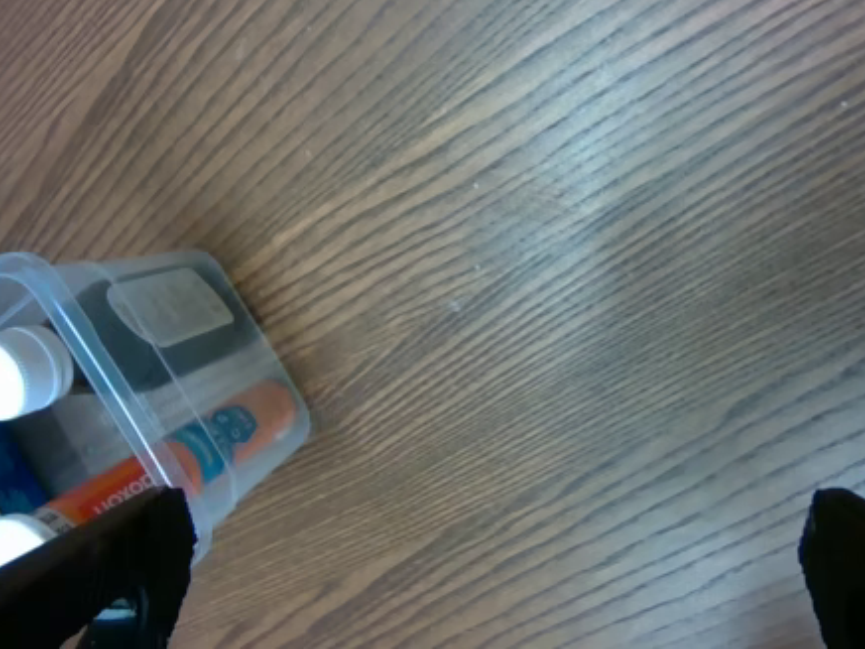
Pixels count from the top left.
<question>How far sideways must you move the gripper to be aligned with the white cap located at x=14, y=368 (centimetres)? Use a full sentence.</question>
<answer>The side-to-side move that centers the gripper on the white cap located at x=14, y=368 is 15.9 cm left.</answer>
<question>Advance the TCP 7 cm along its approach direction: would it remain short of the white cap located at x=14, y=368? Answer yes or no.</question>
<answer>Yes.</answer>
